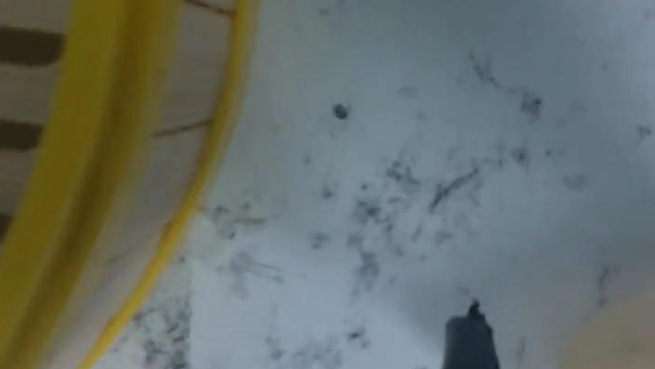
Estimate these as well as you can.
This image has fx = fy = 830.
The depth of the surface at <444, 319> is 14.5 centimeters.
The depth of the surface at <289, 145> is 14.4 centimeters.
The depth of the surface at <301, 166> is 14.4 centimeters.
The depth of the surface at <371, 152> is 14.3 centimeters.
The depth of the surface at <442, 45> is 13.9 centimeters.
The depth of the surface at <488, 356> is 10.2 centimeters.
